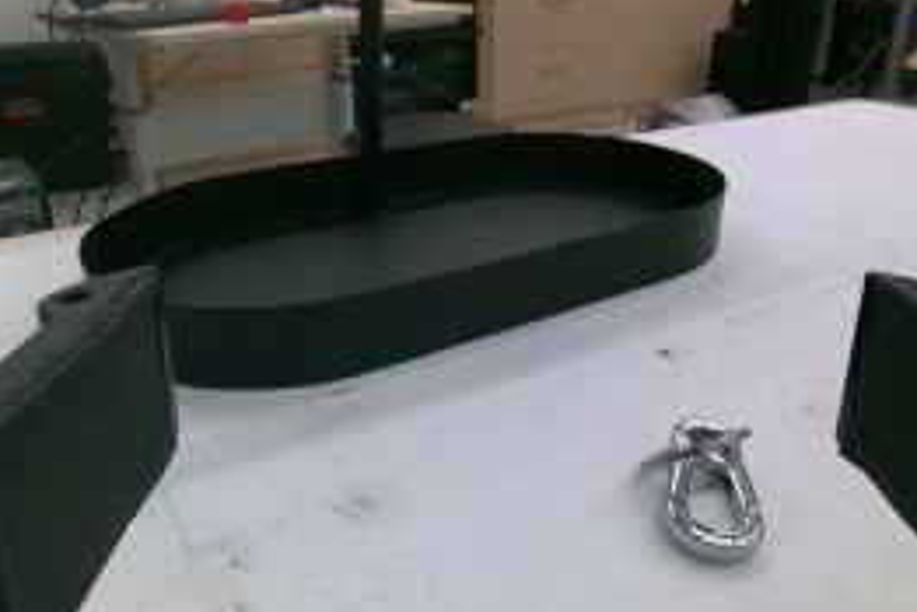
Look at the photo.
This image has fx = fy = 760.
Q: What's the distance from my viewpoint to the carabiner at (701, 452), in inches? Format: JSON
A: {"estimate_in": 8.0}
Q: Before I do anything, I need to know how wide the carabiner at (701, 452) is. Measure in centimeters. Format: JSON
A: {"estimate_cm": 2.1}
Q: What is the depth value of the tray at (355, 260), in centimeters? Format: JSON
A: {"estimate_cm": 34.7}
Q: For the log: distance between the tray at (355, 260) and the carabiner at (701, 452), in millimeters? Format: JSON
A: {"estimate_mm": 187}
